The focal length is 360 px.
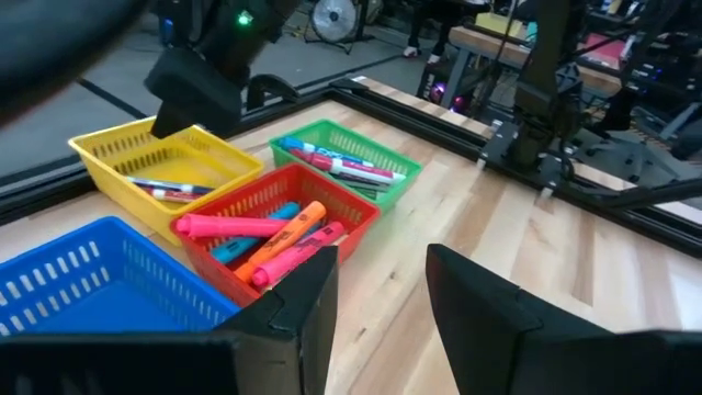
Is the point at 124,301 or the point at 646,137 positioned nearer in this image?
the point at 124,301

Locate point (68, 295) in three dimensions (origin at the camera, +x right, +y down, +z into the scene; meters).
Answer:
(-0.207, 0.069, 0.256)

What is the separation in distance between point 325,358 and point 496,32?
6.366 feet

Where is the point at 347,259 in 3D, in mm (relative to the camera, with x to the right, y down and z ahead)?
(-6, 59, 360)

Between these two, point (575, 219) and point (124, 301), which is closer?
point (124, 301)

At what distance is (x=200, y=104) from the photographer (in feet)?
0.762

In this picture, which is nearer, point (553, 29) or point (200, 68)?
point (200, 68)

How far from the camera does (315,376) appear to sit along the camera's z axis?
74 millimetres

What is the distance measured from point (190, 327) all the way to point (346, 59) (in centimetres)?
380.8

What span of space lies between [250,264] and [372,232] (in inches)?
5.92

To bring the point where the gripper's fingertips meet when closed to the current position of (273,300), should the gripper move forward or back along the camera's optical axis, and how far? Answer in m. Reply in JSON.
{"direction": "back", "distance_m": 0.040}

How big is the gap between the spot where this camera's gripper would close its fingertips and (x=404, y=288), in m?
0.247

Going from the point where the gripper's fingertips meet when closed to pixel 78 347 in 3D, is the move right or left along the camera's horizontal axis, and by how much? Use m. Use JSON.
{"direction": "left", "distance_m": 0.038}

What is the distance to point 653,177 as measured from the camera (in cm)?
265.5

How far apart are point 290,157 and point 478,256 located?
9.41 inches

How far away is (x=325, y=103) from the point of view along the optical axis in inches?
26.27

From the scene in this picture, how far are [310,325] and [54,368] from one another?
39 millimetres

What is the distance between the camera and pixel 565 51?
43.8 centimetres

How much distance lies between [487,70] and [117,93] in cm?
251.3

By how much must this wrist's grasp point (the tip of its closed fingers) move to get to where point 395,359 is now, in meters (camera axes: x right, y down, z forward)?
(0.024, 0.108, 0.173)

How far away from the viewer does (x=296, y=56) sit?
3.522 m

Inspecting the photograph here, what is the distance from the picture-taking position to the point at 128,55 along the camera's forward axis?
2.876 m

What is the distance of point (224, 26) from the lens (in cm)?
26.1

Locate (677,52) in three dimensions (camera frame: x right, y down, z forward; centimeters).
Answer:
(167.1, -76.7, 181.4)

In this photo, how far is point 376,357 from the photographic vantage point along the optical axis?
282mm

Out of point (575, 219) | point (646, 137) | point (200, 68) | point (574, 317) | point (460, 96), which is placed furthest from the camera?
point (646, 137)

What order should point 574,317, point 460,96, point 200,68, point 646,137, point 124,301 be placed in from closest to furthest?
point 574,317
point 200,68
point 124,301
point 460,96
point 646,137
